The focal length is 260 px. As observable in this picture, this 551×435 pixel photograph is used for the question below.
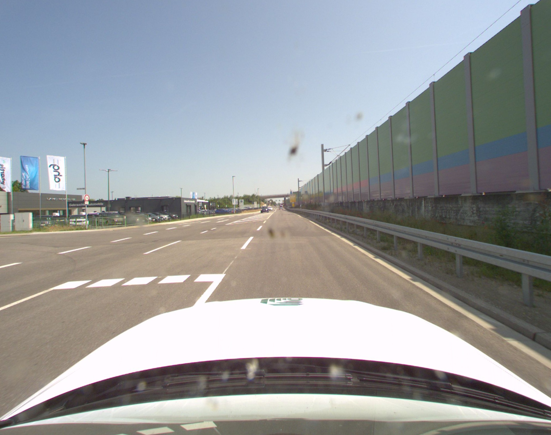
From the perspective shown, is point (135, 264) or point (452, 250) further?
point (135, 264)

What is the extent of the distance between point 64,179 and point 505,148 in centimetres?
3625

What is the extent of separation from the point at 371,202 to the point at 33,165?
113 feet

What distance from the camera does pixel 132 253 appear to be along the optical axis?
29.4 feet

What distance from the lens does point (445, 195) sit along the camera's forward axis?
10163 mm

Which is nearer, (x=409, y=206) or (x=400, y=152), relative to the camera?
(x=409, y=206)

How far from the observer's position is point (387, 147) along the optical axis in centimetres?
1478

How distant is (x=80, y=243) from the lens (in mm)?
13296

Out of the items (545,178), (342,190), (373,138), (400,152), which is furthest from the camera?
(342,190)

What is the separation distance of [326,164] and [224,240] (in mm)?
29063

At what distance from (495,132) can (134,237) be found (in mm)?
16979

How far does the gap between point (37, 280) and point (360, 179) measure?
62.6 feet

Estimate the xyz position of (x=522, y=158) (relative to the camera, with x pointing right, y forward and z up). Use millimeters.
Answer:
(6514, 6652, 1552)

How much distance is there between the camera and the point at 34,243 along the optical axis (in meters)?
13.8

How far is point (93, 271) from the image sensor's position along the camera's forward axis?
656 centimetres

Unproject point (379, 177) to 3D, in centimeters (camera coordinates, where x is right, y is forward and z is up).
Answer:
(663, 1621, 251)

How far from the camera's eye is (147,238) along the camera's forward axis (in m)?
14.0

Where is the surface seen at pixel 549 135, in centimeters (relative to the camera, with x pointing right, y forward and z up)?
(650, 592, 191)

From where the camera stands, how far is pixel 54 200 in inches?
2316

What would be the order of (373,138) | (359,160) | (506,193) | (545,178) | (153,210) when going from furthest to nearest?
1. (153,210)
2. (359,160)
3. (373,138)
4. (506,193)
5. (545,178)

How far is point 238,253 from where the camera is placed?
25.6ft

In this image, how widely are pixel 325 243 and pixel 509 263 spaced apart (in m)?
5.87

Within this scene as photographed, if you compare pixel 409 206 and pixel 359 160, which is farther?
pixel 359 160
